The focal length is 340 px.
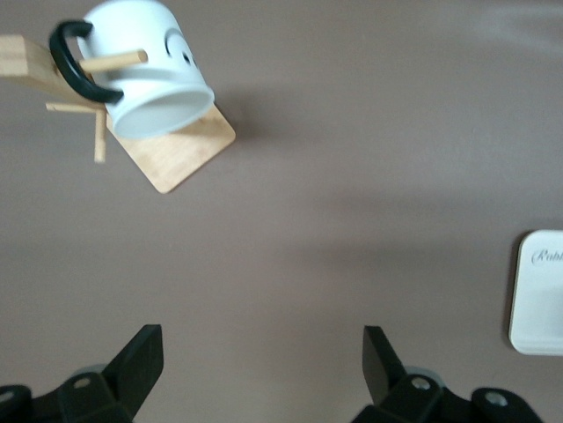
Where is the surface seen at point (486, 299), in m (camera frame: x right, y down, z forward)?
(0.357, 0.148, 0.598)

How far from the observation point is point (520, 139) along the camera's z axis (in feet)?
1.857

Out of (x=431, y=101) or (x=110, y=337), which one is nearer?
(x=431, y=101)

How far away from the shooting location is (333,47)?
1.798 ft

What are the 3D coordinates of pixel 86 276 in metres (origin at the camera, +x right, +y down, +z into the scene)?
(-0.344, 0.106, 0.589)

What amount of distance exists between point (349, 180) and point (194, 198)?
0.859 feet

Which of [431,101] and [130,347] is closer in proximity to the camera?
[130,347]

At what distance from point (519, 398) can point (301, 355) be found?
1.802 ft

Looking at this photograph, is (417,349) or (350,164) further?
(417,349)

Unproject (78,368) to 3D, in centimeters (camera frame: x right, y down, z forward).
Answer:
(-37.0, 27.6, 60.8)

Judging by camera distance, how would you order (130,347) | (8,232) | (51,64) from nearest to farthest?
(130,347) → (51,64) → (8,232)

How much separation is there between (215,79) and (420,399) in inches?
21.72

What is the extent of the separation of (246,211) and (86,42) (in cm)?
34.8

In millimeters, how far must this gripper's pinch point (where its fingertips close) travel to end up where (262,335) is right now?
465

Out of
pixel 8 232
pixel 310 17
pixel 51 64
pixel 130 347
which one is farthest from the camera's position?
pixel 8 232

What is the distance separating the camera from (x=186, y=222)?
0.579 meters

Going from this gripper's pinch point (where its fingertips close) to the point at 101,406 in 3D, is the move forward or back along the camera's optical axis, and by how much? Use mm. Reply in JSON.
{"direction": "back", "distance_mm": 75}

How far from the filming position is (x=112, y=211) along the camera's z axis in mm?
576

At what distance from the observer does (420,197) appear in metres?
0.577

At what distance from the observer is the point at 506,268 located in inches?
23.31

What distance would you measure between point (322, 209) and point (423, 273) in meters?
0.211

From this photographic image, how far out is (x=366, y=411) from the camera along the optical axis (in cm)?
8.5

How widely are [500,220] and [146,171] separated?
1.980 feet

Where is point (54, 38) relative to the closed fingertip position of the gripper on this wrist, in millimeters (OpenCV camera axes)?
(-155, -189, 78)

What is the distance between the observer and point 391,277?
592mm

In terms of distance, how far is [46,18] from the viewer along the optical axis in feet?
1.780

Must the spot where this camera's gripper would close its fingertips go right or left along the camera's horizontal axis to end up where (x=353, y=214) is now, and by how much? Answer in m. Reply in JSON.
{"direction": "right", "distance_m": 0.127}
